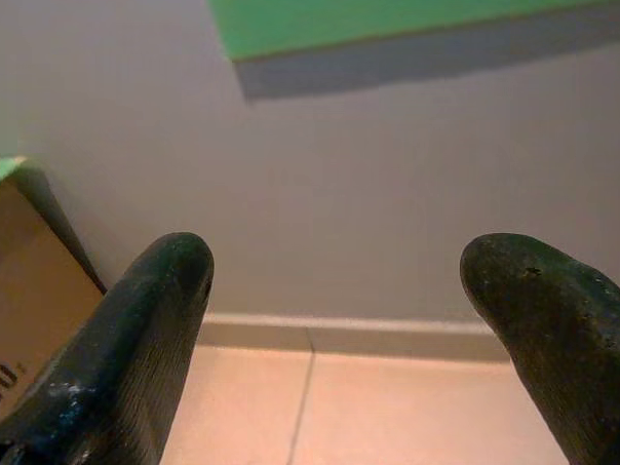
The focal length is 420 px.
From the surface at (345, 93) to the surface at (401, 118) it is 0.074m.
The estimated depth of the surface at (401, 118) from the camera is 0.502m.
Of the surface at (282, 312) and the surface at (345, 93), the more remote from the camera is the surface at (282, 312).
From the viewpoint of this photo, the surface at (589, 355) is 0.065m away.
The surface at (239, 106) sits 0.539m from the camera.
